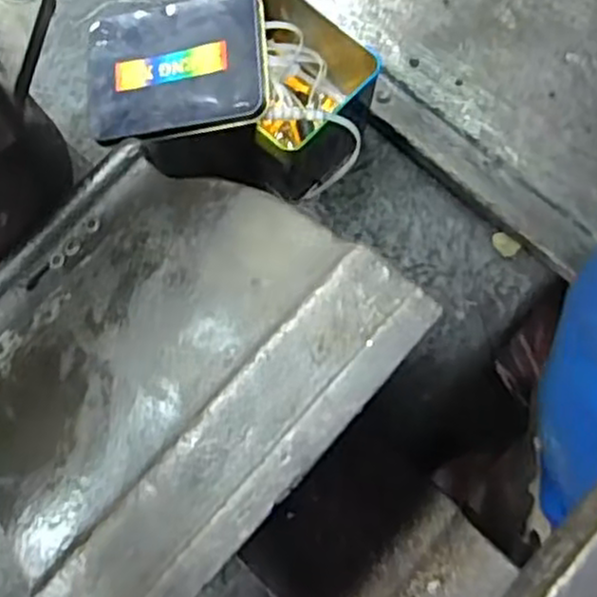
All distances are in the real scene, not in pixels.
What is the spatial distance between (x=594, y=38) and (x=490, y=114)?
0.346 ft

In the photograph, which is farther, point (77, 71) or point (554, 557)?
point (77, 71)

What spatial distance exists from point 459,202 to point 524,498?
0.23 m

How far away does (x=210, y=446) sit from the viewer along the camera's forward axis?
0.30 meters

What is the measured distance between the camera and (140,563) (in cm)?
29.8

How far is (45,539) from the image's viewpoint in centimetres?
30.8

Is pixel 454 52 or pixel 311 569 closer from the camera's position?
pixel 311 569

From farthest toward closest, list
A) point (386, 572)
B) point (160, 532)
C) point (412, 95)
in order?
point (412, 95) → point (386, 572) → point (160, 532)

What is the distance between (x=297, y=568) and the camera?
0.41 m

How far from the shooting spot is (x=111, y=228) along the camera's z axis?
15.33 inches

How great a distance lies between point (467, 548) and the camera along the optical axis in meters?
0.42

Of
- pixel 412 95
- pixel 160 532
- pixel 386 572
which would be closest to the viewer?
pixel 160 532

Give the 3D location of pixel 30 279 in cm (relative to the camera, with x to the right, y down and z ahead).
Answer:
(-14.6, -1.1, 39.4)

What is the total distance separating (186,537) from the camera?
29.9cm

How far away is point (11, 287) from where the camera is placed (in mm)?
392

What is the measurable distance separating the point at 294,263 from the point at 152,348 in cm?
7.2

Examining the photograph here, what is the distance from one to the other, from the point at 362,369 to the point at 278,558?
0.16 m

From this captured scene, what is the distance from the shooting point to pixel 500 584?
0.41 meters

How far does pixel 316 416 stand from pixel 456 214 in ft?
1.11

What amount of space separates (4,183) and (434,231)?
1.157 ft

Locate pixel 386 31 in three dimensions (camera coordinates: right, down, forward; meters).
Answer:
(0.070, -0.215, 0.580)

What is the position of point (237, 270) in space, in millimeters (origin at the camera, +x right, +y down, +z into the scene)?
(-28, -14, 328)
